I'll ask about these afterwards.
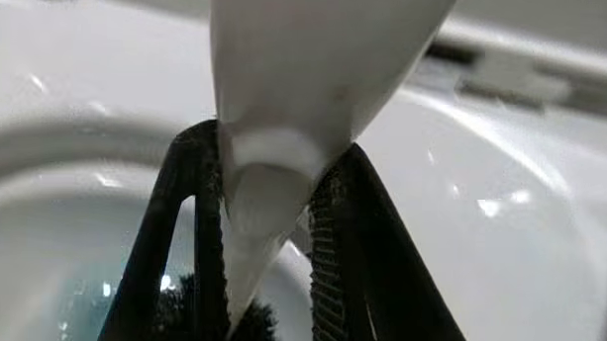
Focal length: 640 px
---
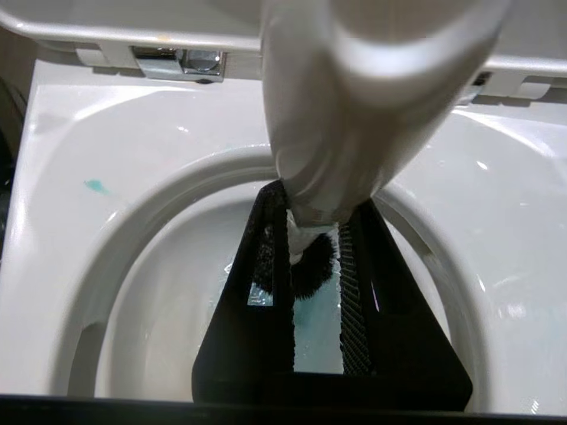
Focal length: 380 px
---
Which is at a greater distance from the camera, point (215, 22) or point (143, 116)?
point (143, 116)
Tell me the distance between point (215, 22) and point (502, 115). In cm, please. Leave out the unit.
19.6
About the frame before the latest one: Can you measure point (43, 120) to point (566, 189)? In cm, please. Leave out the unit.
22.4
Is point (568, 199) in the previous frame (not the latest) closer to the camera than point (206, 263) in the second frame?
yes
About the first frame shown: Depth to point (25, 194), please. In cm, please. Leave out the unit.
30.6
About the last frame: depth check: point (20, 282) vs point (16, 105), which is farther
point (16, 105)
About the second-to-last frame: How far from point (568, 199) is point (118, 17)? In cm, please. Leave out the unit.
20.7
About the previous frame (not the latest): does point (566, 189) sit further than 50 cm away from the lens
no
